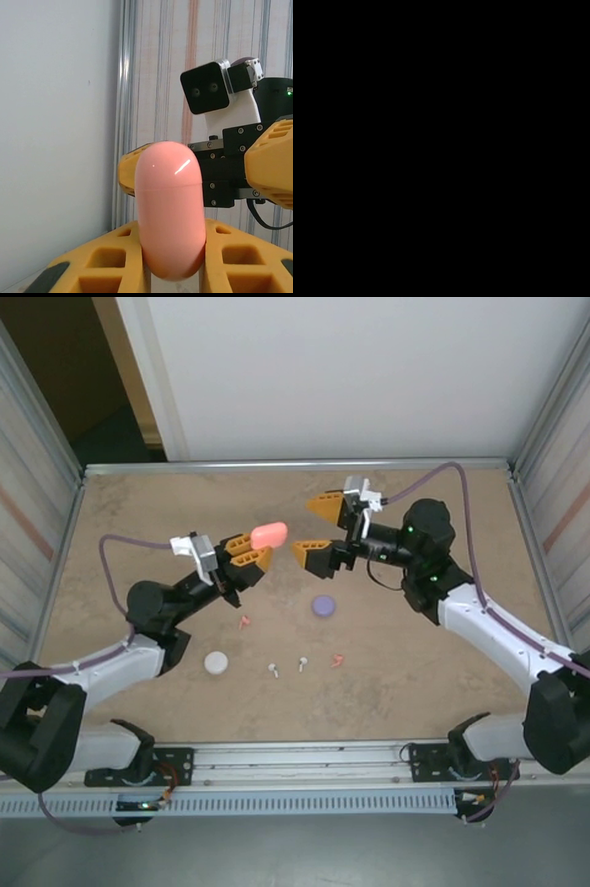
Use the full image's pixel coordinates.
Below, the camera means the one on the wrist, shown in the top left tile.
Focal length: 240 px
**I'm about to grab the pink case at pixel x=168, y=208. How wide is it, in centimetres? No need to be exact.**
2

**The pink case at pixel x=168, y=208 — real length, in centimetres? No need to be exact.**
4

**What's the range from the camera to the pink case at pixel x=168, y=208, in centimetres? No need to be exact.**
7

